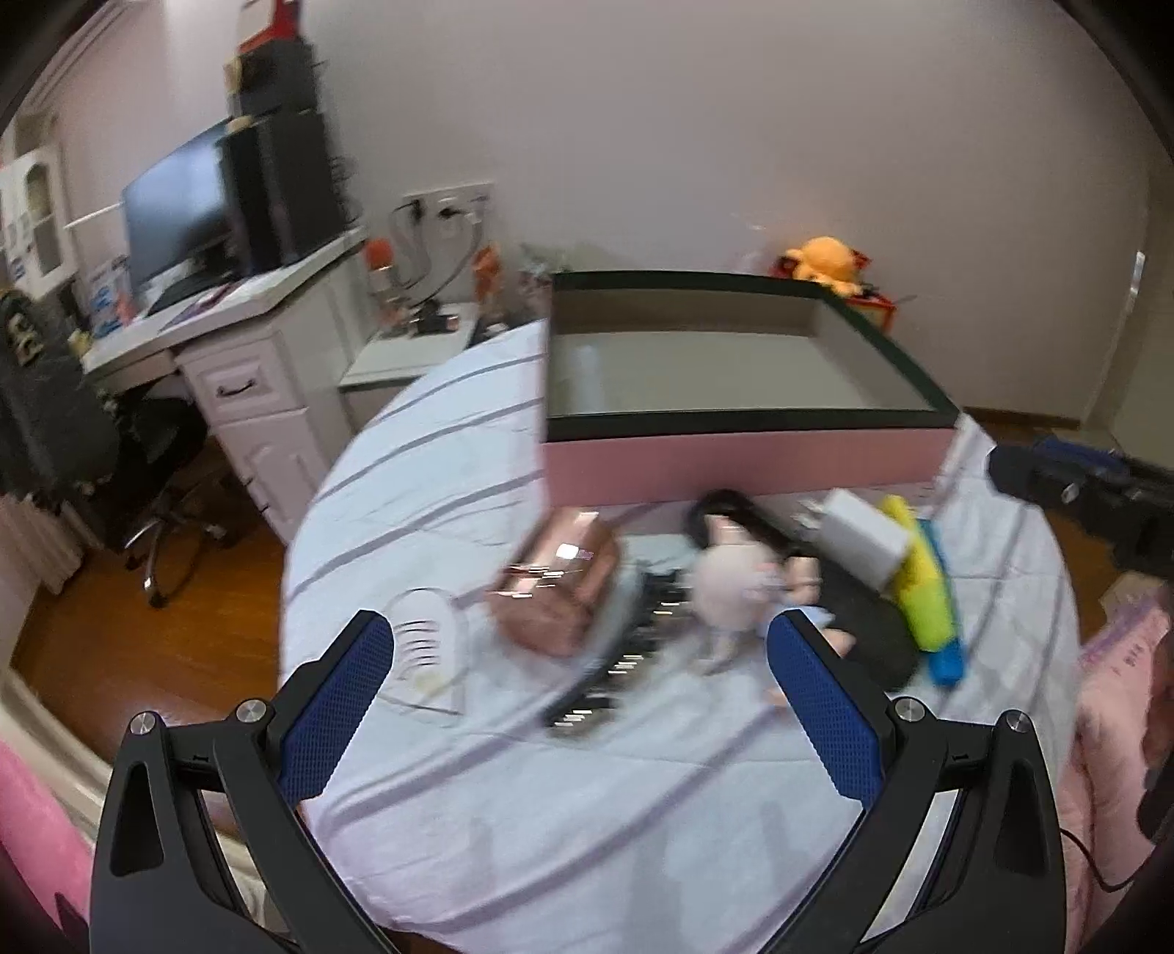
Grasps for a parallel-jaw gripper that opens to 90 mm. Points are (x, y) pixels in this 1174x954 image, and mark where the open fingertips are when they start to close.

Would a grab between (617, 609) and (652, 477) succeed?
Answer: No

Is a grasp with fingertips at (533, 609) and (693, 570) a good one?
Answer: No

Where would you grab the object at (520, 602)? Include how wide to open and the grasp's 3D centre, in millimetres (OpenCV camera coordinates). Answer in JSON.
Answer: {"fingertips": [[475, 602], [640, 575]], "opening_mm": 76, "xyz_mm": [-8, 48, 199]}

